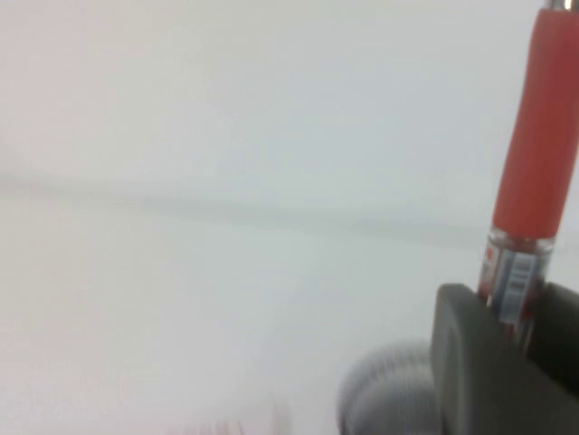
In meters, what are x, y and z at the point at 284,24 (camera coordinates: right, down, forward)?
(0.002, -0.185, 0.512)

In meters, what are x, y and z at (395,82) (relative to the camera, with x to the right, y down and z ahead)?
(0.105, -0.132, 0.510)

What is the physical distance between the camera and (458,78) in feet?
1.603

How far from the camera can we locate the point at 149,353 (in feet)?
1.695

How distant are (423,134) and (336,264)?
0.157 meters

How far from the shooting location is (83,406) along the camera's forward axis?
0.479 metres

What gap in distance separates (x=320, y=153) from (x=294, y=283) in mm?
142

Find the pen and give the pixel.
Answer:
(536, 145)

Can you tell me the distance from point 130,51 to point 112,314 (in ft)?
0.911

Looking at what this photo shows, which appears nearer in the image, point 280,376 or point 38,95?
point 280,376

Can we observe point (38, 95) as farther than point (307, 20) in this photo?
Yes

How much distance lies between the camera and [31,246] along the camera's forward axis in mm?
732

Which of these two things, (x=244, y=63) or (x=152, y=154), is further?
(x=152, y=154)

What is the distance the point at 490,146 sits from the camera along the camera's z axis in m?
0.515

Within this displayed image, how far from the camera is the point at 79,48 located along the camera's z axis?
59.8 centimetres

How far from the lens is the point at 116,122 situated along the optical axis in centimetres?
65.0

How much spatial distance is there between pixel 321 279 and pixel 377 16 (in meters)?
0.253

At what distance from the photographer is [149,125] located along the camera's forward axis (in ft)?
2.086
